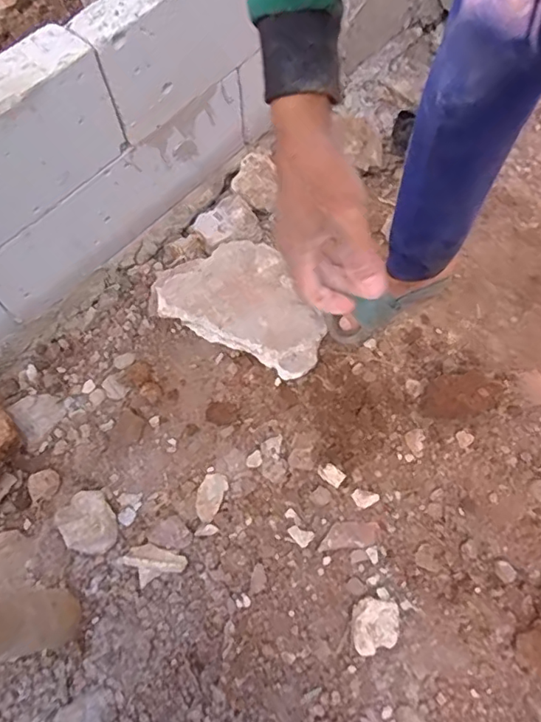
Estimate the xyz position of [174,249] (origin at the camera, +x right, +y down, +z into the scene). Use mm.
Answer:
(-196, -229, 1078)

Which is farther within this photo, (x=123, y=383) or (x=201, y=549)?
(x=123, y=383)

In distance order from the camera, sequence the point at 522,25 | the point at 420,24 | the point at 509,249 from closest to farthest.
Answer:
1. the point at 522,25
2. the point at 509,249
3. the point at 420,24

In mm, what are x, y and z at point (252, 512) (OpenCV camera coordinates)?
(-30, 234, 875)

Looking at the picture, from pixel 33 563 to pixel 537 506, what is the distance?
0.763 m

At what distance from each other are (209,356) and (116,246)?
290mm

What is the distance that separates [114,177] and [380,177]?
24.68 inches

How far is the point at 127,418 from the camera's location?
97.0cm

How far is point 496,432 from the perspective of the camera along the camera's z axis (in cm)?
90.6

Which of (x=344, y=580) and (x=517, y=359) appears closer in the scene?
(x=344, y=580)

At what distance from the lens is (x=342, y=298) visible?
45.0cm

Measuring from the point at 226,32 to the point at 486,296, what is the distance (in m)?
0.673

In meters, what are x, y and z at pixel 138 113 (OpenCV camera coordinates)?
(-0.222, -0.416, 0.864)

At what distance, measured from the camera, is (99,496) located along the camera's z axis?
90.6 cm

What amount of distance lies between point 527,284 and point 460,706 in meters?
0.705

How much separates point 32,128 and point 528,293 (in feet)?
2.946

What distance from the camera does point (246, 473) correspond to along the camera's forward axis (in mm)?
909

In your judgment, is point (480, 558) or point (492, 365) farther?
point (492, 365)

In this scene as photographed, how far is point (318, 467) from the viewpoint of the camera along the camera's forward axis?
2.886 feet

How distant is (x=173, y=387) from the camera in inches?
38.86

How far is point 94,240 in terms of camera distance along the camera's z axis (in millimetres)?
973

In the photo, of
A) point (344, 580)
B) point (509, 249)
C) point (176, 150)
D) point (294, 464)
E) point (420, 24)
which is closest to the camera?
point (344, 580)

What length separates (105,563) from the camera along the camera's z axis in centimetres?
86.6
